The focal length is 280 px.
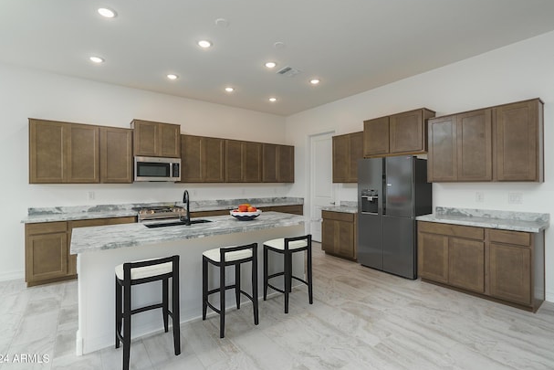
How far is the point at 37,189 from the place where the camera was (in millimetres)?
4038

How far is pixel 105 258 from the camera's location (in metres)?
2.33

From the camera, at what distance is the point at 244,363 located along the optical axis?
213cm

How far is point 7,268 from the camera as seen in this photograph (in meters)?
3.86

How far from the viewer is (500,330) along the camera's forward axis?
258 cm

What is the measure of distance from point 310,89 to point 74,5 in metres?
3.43

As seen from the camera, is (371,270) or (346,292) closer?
(346,292)

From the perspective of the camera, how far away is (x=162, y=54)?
11.5 ft

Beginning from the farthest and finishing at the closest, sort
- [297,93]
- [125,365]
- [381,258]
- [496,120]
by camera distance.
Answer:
[297,93] > [381,258] > [496,120] > [125,365]

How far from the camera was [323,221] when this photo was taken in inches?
205

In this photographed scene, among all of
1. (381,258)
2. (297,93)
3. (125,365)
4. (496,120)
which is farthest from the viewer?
(297,93)

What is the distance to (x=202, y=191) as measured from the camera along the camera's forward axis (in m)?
5.56

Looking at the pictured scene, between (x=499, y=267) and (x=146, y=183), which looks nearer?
(x=499, y=267)

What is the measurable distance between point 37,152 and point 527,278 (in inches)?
240

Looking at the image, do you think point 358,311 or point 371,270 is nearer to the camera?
point 358,311

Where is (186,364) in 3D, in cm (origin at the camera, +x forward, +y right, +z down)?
(211, -69, 135)

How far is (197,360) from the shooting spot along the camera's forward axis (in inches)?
85.0

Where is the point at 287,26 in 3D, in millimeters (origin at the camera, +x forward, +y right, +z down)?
(2884, 114, -1670)

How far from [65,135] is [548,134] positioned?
6.17 metres

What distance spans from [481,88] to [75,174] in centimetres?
576

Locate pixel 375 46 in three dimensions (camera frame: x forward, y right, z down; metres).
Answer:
(3.33, 1.19, -1.68)

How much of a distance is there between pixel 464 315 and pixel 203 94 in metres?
5.03

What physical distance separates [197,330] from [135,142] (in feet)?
10.4
